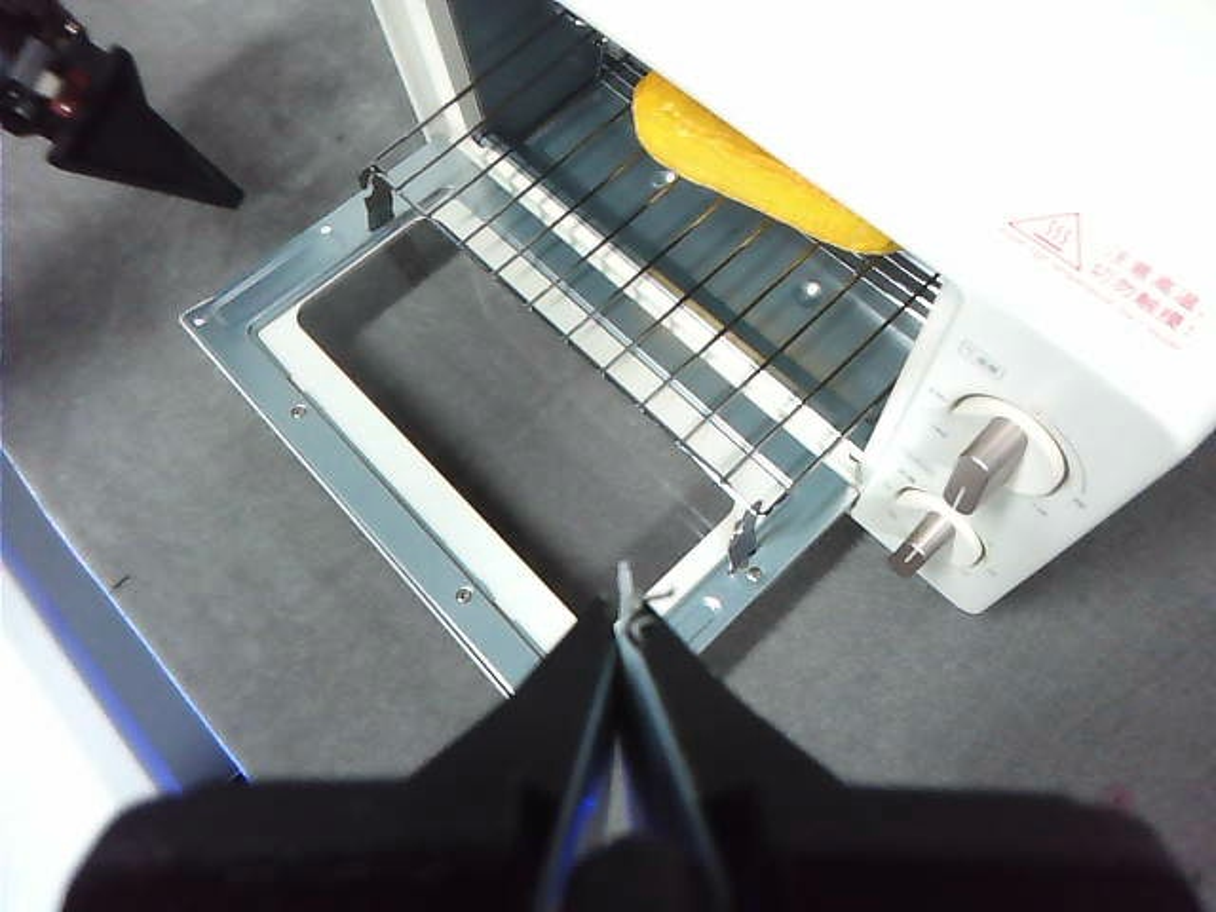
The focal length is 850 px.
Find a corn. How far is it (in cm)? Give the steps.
Position in the image: (753, 166)
Endpoints: (634, 101), (845, 250)
Size in the image = √((845 - 634)² + (250 - 101)²) = 258 px
Real size ≈ 10.9 cm
Depth = focal length · real size / size in the image = 850 · 10.9 / 258 = 35.9 cm
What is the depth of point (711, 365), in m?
0.401
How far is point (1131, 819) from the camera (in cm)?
5.7
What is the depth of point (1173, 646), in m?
0.371
